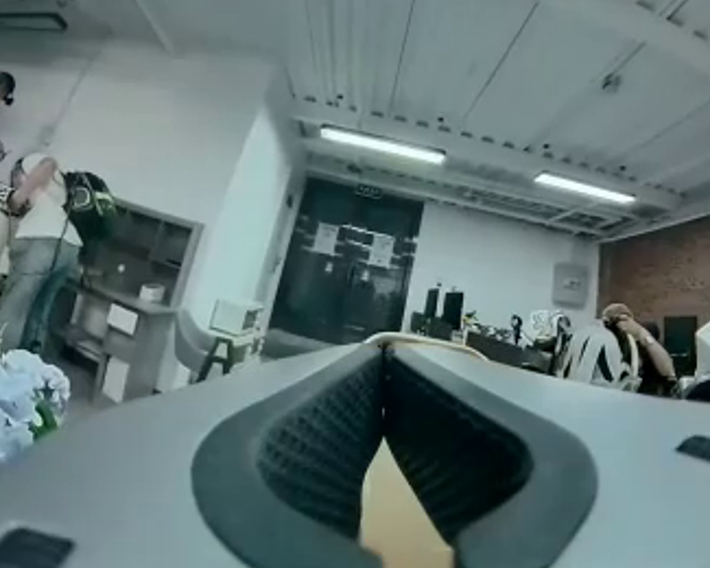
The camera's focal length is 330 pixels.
The point at (206, 5) is at a depth of 1.98 m.
In this photo, of the point at (396, 16) and the point at (411, 208), the one closer to the camera is the point at (396, 16).
Of the two, the point at (416, 62) and the point at (293, 88), the farther is the point at (293, 88).
The point at (247, 44) has a depth from the camera of 2.44 m.
The range from the camera to the point at (256, 160) is 2.84 m.
